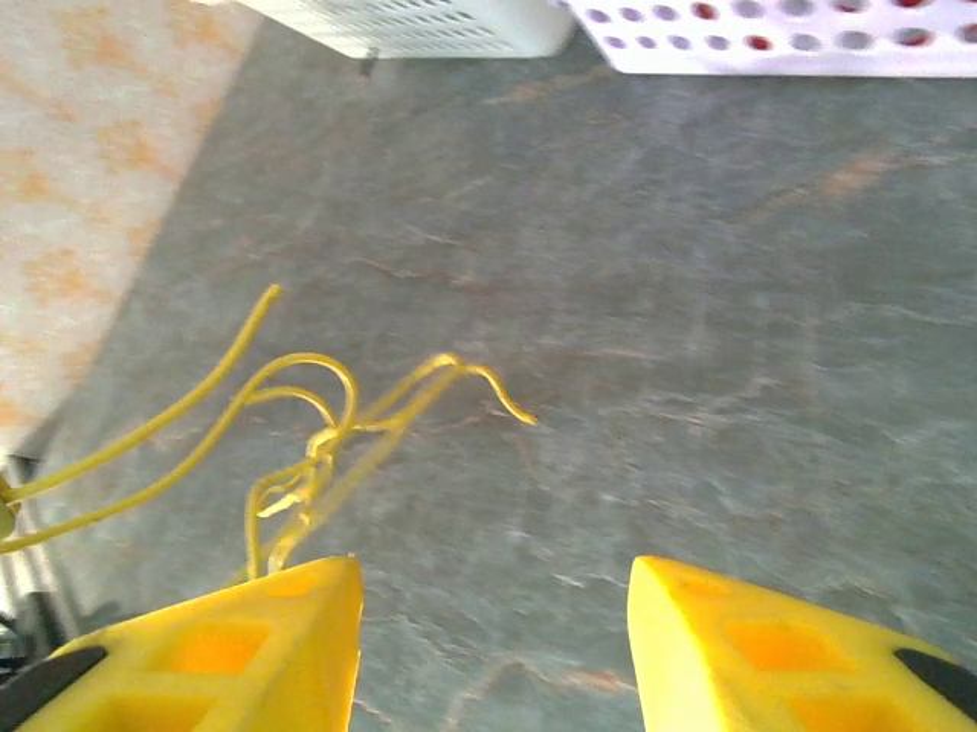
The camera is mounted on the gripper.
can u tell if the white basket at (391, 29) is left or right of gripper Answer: left
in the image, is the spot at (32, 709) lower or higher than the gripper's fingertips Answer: lower
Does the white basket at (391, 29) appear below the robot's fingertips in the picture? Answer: no
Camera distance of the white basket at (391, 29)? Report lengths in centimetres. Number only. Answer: 31.1
